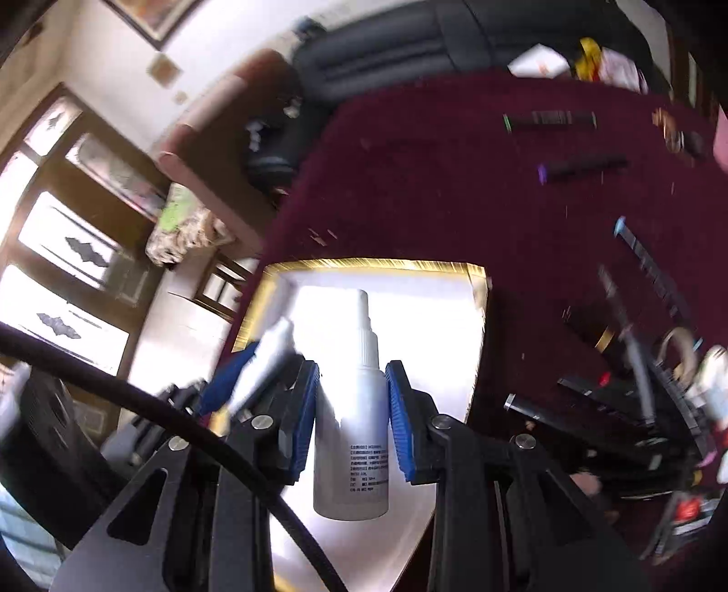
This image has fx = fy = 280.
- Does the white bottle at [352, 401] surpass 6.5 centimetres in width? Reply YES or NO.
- NO
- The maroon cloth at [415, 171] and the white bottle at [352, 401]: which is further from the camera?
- The maroon cloth is more distant.
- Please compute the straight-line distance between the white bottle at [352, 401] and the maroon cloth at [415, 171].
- I'd say 30.5 centimetres.
